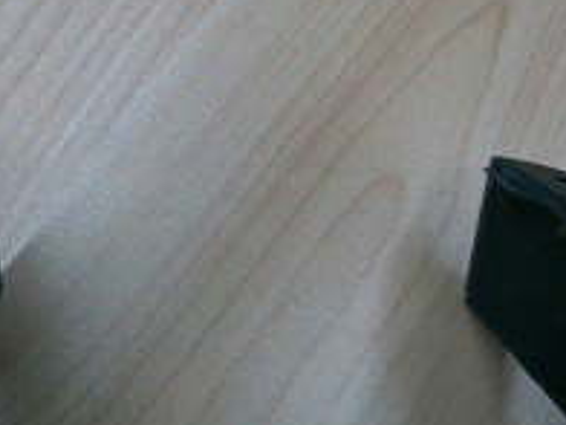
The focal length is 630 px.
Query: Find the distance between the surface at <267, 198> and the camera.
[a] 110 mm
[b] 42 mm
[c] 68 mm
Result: [a]
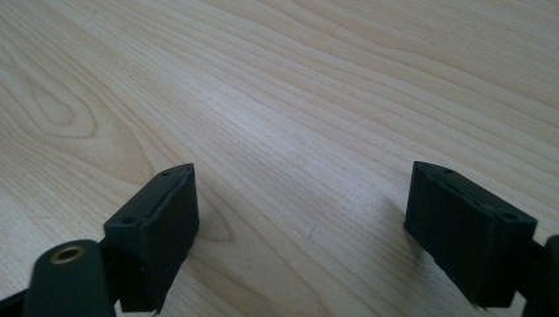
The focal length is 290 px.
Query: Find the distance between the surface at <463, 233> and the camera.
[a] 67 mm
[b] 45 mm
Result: [a]
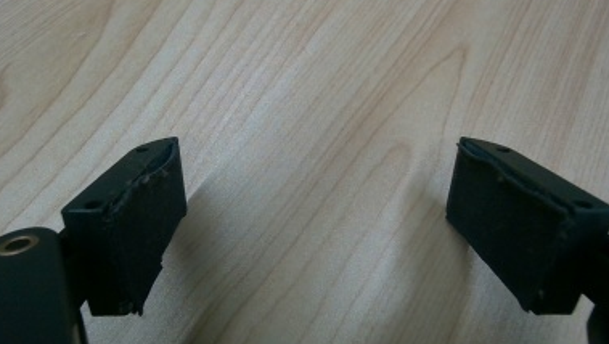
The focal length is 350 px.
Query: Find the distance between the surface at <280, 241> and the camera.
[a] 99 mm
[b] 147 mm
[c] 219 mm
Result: [a]
